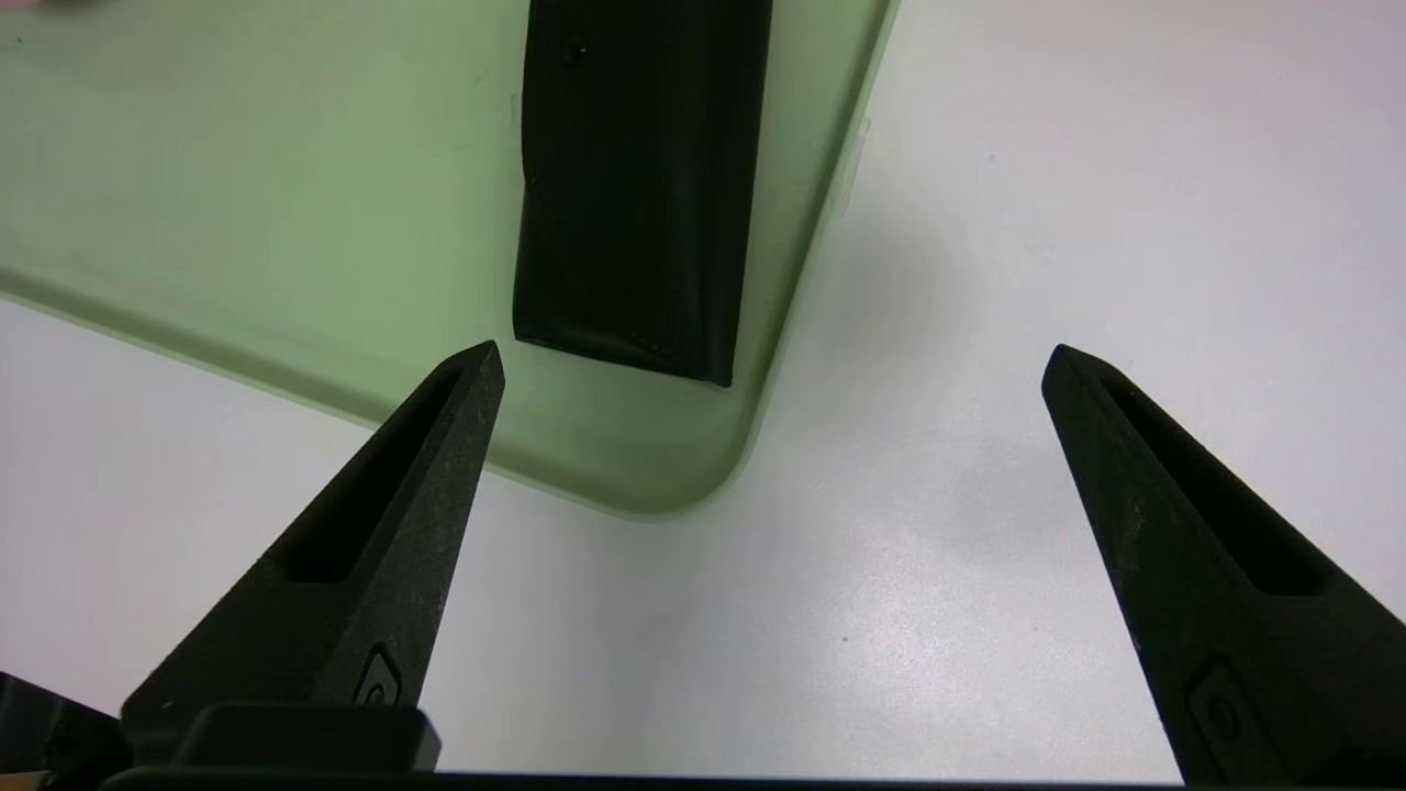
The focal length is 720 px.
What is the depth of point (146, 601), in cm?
25.9
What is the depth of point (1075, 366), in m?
0.105
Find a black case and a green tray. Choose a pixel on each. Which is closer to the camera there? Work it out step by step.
Black case: pixel (646, 67), depth ≈ 18.5 cm
Green tray: pixel (260, 166), depth ≈ 24.2 cm
Compare the depths: 18.5 < 24.2
Answer: black case
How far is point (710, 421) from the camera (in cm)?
23.0
